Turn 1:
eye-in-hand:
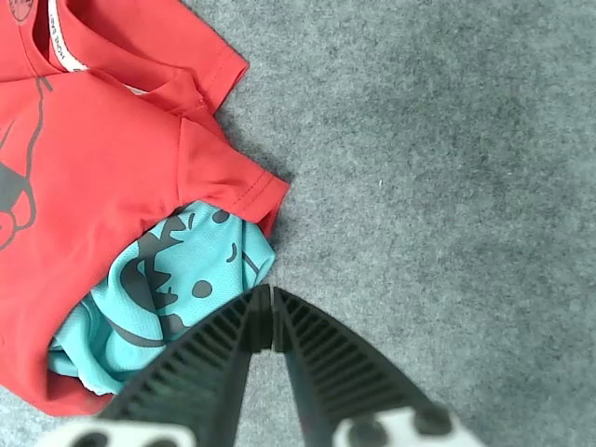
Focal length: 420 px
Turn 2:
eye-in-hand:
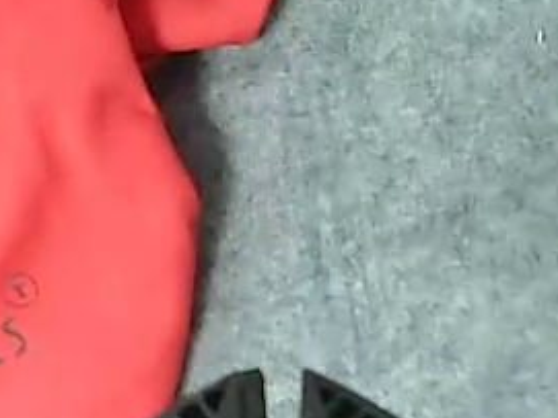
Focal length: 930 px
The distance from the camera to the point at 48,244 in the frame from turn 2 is 28 cm.
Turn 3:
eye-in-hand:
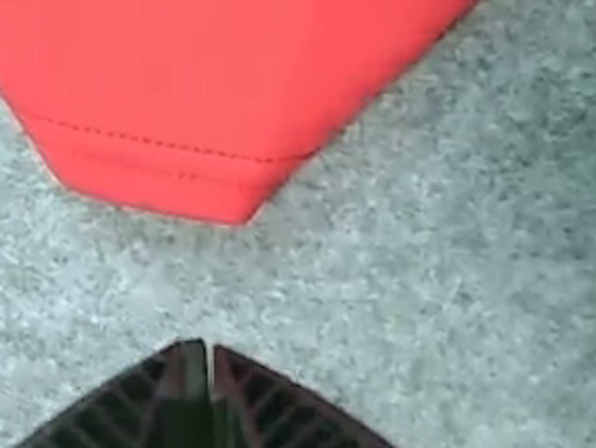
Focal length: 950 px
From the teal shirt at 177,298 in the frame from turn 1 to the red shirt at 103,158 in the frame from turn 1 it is 8 cm.
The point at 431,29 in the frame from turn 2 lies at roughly 27 cm from the camera.
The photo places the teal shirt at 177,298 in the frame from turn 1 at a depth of 22 cm.
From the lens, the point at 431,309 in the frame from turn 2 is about 26 cm away.
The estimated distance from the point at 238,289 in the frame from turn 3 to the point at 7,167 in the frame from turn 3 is 6 cm.
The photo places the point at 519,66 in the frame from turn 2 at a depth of 26 cm.
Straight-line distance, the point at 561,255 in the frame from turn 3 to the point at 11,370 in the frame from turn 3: 13 cm.
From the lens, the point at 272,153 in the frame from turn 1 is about 25 cm away.
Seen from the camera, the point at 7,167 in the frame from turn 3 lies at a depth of 21 cm.
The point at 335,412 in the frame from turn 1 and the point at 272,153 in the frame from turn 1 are 19 cm apart.
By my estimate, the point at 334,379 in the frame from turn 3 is 21 cm from the camera.
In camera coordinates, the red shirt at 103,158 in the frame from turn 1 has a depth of 21 cm.
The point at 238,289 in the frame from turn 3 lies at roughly 21 cm from the camera.
